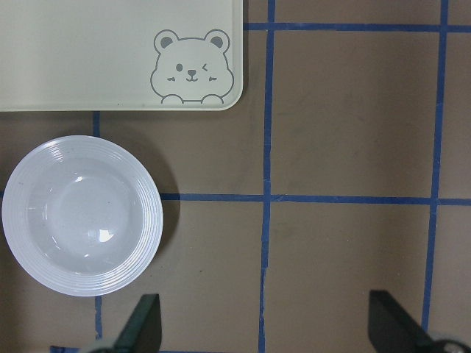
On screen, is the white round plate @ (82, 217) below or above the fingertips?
In the photo, the white round plate @ (82, 217) is above the fingertips.
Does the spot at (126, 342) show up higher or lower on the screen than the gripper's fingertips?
The spot at (126, 342) is lower in the frame.
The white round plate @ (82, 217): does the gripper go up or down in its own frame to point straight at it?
Go down.
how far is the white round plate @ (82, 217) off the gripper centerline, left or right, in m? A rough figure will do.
Roughly 0.24 m left.
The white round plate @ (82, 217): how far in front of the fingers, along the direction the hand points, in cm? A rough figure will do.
33 cm from the fingertips.
